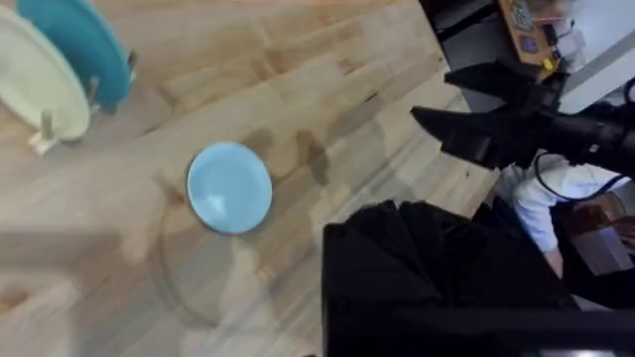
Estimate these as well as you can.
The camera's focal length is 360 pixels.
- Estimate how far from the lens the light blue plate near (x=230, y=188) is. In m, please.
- 0.461 m, roughly.
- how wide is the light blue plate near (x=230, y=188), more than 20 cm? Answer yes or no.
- no
